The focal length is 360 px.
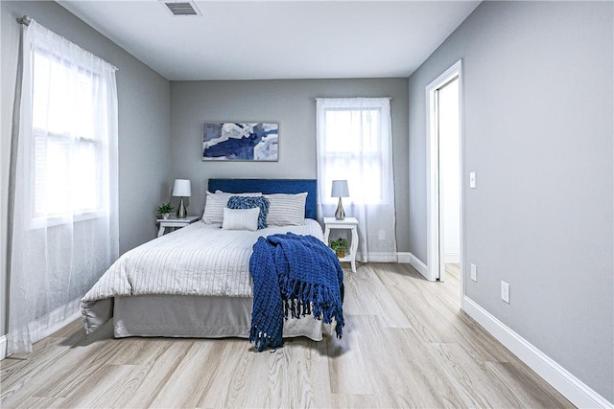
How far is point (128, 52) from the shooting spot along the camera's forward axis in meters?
3.90

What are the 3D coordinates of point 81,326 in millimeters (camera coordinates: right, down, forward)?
(-1779, 959, 2865)

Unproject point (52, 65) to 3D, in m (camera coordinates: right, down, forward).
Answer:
(-1.87, -1.02, 2.67)

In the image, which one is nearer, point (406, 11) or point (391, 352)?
point (391, 352)

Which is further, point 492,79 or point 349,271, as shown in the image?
point 349,271

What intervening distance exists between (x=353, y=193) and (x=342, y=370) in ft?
9.96

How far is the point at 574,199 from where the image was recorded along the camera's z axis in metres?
1.83

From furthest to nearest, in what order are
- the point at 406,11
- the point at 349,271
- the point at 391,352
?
the point at 349,271
the point at 406,11
the point at 391,352

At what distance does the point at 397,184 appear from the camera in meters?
4.98

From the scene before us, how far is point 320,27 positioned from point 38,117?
2.34 m

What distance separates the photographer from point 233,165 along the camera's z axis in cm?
503

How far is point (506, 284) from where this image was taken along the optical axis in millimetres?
2486

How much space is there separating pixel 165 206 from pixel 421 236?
3.20m

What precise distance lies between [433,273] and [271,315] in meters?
2.38

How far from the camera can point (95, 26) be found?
3.25m

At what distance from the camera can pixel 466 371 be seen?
2115 mm

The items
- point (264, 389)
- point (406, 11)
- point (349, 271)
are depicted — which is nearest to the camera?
point (264, 389)

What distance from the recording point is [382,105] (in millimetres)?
4887

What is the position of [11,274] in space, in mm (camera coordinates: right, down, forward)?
(-1888, 448, 2328)

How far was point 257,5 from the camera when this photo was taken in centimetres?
286

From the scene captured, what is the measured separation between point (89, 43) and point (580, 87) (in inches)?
144

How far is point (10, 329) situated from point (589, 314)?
10.8 ft

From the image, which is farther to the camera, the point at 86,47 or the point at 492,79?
the point at 86,47
